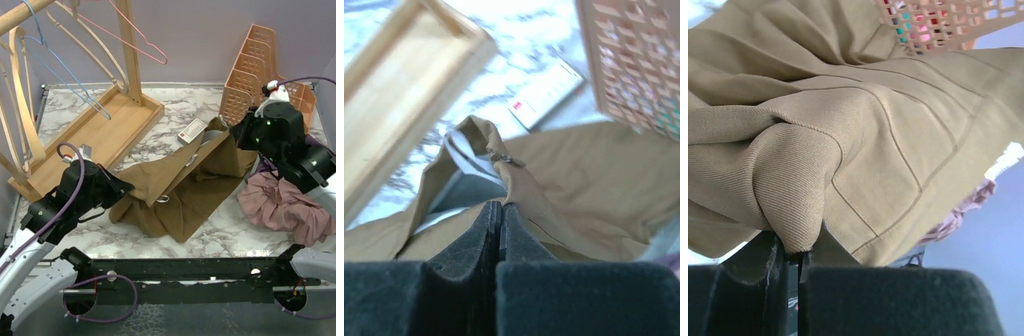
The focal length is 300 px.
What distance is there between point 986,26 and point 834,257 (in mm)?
489

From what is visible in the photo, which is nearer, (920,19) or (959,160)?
(959,160)

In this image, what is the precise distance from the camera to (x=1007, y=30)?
0.82m

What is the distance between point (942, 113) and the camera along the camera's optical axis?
0.846 feet

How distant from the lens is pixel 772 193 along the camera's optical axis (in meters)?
0.10

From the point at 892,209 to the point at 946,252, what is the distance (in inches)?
27.69

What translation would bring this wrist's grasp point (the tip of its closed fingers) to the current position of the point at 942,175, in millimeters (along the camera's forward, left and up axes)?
(100, -94, 14)

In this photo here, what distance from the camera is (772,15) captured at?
0.32 metres

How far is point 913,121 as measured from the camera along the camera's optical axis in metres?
0.24

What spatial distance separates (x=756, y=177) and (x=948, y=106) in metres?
0.20

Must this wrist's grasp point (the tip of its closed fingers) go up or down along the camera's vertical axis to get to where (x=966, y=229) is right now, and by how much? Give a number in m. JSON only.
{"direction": "down", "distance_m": 0.139}

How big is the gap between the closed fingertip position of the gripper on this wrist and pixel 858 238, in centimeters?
6.5

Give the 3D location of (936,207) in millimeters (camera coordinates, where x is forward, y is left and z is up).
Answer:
(245, -61, -31)

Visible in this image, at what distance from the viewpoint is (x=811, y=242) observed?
0.09m

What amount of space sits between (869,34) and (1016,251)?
60.9 cm

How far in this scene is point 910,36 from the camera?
21.15 inches

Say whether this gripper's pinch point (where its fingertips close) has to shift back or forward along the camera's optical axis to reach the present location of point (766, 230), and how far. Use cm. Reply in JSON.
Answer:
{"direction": "back", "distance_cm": 4.6}

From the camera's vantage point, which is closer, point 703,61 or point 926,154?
point 926,154

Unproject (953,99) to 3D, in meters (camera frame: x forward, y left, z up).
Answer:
(0.272, -0.081, 0.058)

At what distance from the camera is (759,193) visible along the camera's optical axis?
100 mm

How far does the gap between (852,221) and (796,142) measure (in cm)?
10.0

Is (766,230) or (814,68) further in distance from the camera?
(814,68)

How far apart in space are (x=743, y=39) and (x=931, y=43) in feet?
1.15

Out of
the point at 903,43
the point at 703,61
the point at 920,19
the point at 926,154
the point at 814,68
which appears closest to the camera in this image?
the point at 926,154

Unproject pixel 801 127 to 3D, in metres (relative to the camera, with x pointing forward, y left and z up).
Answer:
(0.118, 0.022, 0.016)

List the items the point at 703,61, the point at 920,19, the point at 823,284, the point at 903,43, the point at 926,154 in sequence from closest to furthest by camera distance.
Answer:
the point at 823,284, the point at 926,154, the point at 703,61, the point at 920,19, the point at 903,43

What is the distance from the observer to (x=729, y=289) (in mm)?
36
